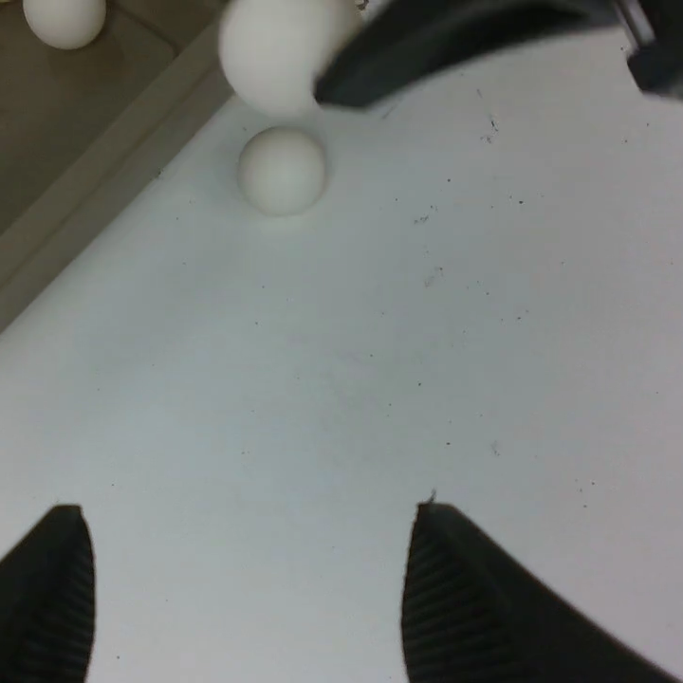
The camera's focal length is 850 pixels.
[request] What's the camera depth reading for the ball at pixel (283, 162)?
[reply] 38 centimeters
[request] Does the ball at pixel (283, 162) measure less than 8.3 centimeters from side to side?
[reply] yes
